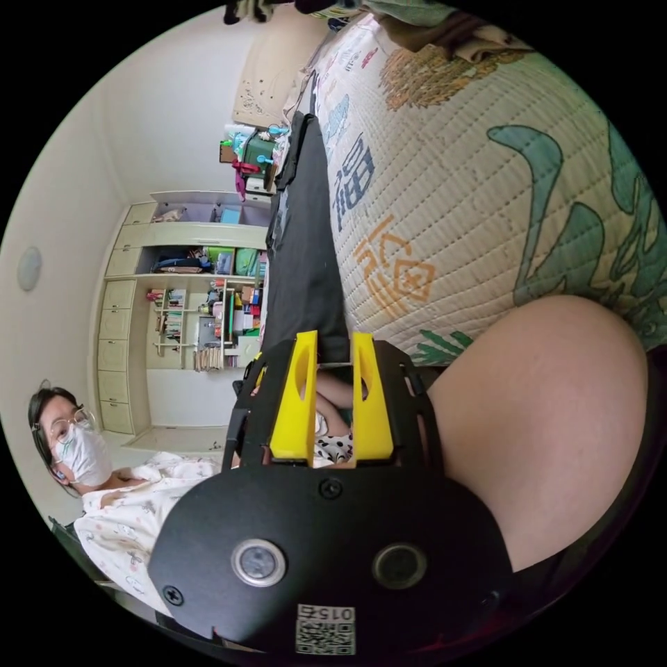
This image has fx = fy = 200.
the spot at 360,171 vs the spot at 174,319 closest:
The spot at 360,171.
depth reading for the spot at 182,218:
2.56 metres.
the spot at 185,429 distance to camera:
2.71 metres.
the spot at 256,208 depth (from camera):
3.14 metres.
further back: the spot at 265,197 or the spot at 224,253:
The spot at 224,253.
Euclidean distance the spot at 360,171 to the spot at 182,218:
4.17 metres.
